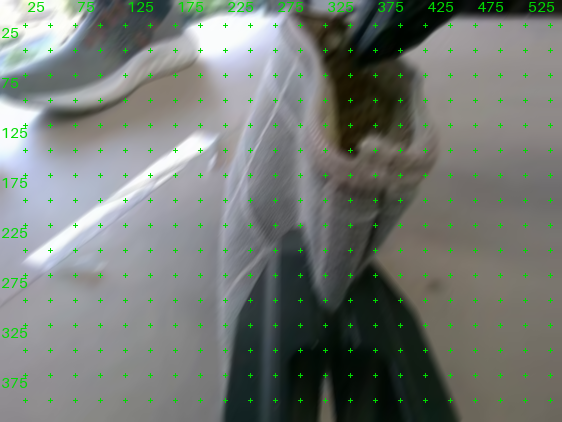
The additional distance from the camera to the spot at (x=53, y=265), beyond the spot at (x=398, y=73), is 4 inches.
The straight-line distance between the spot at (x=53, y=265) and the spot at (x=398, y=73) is 9 inches.
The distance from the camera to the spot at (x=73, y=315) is 7 inches.
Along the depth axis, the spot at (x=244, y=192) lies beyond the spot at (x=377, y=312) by 2 inches.
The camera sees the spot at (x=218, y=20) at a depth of 28 inches.
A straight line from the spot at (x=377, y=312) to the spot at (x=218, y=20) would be 31 inches long.
